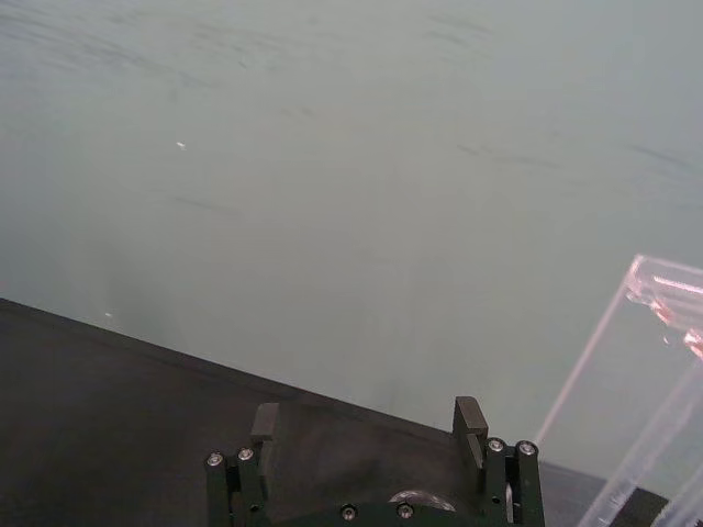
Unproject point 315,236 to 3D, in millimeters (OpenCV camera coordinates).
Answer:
(-53, -44, 672)

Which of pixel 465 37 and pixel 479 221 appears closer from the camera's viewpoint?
pixel 465 37

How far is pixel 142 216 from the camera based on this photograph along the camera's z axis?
28.08 inches

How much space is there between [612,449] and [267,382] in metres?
0.692

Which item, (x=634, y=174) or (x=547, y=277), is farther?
(x=547, y=277)

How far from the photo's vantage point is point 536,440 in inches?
30.09

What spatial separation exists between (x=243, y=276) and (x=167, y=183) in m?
0.189

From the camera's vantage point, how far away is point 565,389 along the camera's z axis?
702 mm

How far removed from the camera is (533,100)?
533 mm

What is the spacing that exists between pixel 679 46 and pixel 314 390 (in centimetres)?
72.9

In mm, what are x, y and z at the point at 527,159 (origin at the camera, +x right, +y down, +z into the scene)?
(233, -138, 563)

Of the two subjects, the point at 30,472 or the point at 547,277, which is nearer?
the point at 30,472

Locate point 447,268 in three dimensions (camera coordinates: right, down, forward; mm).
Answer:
(147, 6, 652)

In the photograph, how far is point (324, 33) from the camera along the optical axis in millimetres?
550

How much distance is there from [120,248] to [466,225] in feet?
1.907

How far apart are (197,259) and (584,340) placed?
633 millimetres

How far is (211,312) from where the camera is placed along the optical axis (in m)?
0.773

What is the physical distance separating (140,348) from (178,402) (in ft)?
0.211

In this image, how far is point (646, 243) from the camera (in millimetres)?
575

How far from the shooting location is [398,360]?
2.455 feet

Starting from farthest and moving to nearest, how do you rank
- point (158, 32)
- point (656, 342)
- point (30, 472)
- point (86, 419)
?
point (656, 342), point (158, 32), point (86, 419), point (30, 472)

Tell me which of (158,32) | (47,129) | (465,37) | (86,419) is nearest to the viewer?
(86,419)

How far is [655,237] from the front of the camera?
57.0 centimetres
